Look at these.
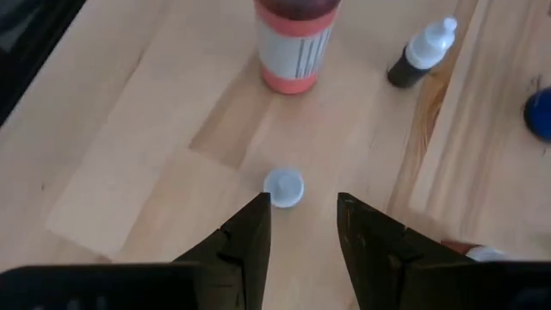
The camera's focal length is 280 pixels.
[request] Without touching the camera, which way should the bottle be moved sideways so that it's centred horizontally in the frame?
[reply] left
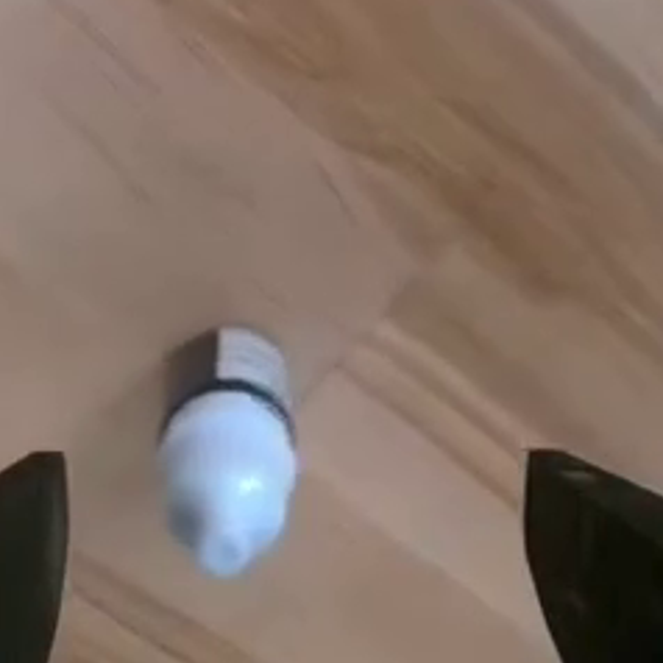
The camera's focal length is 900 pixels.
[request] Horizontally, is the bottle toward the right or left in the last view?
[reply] left
